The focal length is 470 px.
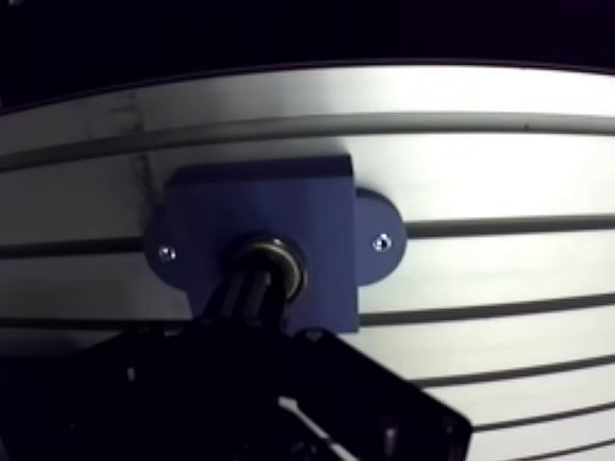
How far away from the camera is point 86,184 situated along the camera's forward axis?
0.205 meters

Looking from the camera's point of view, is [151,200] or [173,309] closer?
[151,200]

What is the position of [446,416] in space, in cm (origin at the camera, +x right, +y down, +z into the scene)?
(2.9, 4.0, 9.2)

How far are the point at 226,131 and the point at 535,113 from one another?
0.445 ft

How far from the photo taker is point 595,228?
8.09 inches

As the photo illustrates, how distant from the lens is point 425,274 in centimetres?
22.0

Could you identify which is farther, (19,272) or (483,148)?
(19,272)

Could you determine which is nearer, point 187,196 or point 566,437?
point 187,196

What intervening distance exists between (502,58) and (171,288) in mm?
189

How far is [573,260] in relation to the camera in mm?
213

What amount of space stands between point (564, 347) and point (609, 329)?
3.2cm

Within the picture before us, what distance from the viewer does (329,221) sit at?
18.1 centimetres

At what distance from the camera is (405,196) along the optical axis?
0.202m

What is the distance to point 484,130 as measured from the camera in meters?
0.189

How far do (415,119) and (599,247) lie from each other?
12.0 cm

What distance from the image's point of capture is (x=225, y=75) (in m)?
0.181

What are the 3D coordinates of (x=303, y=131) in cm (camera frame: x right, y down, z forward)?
(-0.2, -4.1, 19.5)

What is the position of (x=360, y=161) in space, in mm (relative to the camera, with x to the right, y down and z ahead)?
(22, -29, 196)

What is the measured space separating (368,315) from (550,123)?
0.131 metres

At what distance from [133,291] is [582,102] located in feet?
0.773

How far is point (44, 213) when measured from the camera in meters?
0.212

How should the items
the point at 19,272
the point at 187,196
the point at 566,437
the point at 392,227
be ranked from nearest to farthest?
the point at 187,196
the point at 392,227
the point at 19,272
the point at 566,437

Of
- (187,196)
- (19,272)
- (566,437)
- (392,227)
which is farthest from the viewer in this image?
(566,437)
